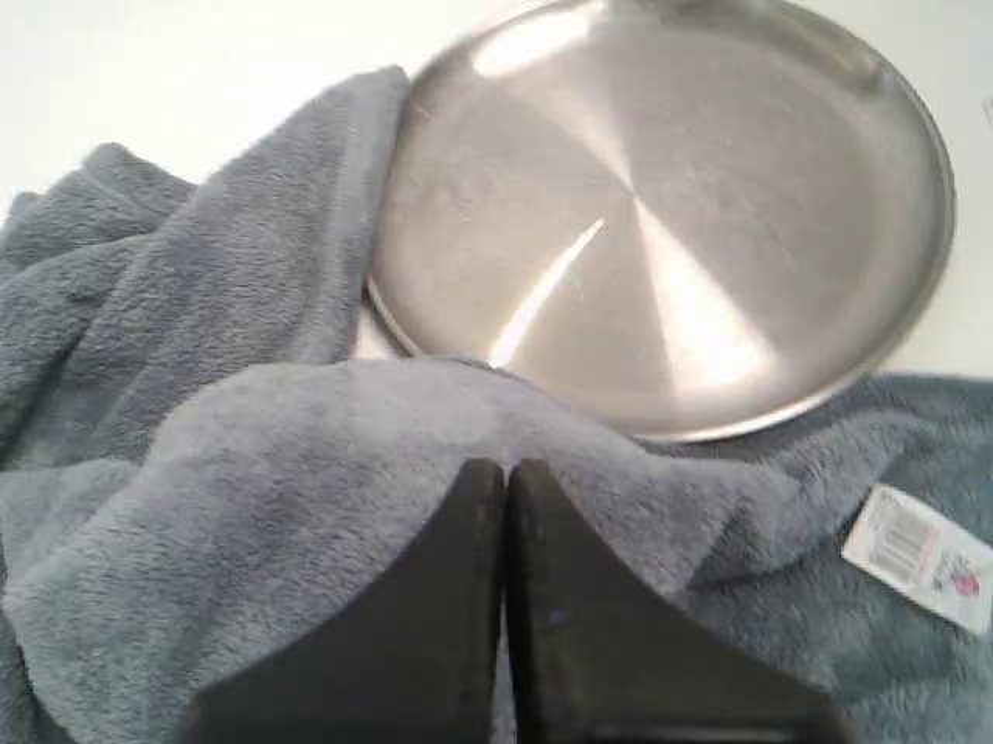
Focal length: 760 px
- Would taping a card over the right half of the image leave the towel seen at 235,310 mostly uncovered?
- yes
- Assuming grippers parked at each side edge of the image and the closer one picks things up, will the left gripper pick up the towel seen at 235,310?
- yes
